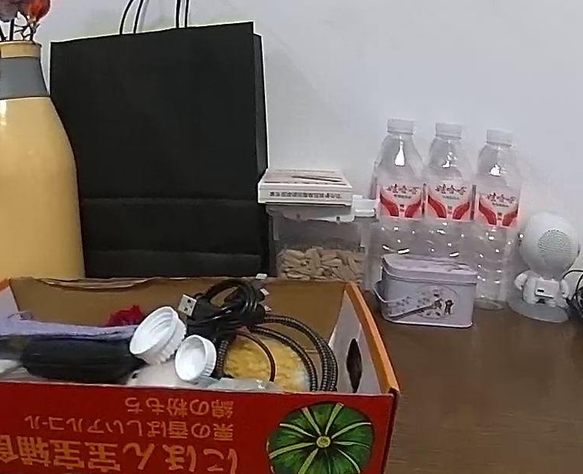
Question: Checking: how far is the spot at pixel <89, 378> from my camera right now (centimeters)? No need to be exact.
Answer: Estimated at 35 centimeters.

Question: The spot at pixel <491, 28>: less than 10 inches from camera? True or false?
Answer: False.

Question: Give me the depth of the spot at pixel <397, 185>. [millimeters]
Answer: Somewhere near 694 millimeters.

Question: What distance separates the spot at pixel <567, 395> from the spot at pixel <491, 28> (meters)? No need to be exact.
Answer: The distance is about 0.47 meters.

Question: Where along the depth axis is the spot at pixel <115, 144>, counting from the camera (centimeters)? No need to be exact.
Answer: The spot at pixel <115, 144> sits about 65 centimeters away.

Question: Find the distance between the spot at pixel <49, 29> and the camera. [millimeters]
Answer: It's 727 millimeters away.

